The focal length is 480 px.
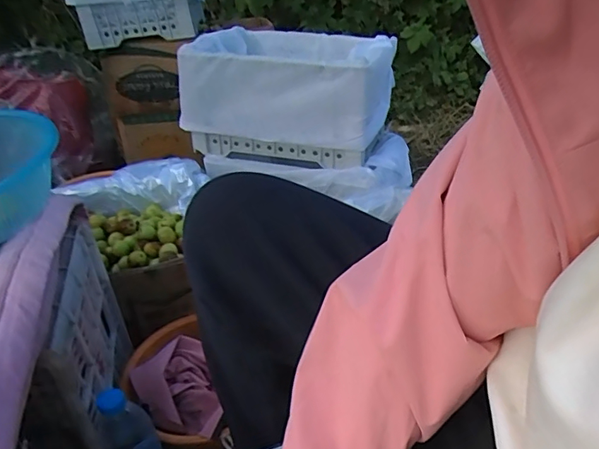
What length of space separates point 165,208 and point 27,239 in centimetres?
56.4

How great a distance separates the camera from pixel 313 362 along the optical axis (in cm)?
36.5

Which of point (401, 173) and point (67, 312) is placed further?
point (401, 173)

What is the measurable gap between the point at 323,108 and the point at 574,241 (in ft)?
2.87

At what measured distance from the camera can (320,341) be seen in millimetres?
365

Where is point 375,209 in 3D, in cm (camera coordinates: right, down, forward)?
(16.0, -3.2, 99.6)

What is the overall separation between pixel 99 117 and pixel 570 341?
1932 millimetres

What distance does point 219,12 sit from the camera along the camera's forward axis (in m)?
2.16

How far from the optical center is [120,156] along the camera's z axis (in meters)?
1.73

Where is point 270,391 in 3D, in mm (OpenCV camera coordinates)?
(-31, 185, 532)

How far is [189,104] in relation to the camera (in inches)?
43.40

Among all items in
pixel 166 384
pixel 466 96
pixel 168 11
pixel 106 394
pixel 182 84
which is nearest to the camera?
pixel 106 394

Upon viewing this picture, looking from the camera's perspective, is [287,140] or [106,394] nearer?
[106,394]

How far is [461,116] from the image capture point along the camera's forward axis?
6.308 feet

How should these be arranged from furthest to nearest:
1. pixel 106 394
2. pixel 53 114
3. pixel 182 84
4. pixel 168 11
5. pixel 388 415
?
pixel 53 114 > pixel 168 11 > pixel 182 84 > pixel 106 394 > pixel 388 415

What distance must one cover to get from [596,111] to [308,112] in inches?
36.20

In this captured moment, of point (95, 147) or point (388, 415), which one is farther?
point (95, 147)

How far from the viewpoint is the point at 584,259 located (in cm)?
18.4

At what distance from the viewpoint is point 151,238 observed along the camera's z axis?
0.98 metres

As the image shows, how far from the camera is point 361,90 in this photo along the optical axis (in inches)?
39.02

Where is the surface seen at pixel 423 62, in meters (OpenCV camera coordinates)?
(0.587, -0.768, 2.230)

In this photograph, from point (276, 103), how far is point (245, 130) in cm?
11.4

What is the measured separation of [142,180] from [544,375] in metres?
1.04
